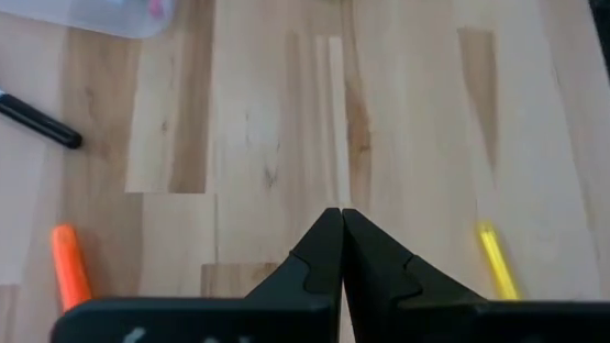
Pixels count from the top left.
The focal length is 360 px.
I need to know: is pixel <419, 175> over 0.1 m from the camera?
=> yes
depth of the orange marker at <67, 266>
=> 0.182 m
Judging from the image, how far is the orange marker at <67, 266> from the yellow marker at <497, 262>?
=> 0.246 m
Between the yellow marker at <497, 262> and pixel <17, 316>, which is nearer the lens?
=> pixel <17, 316>
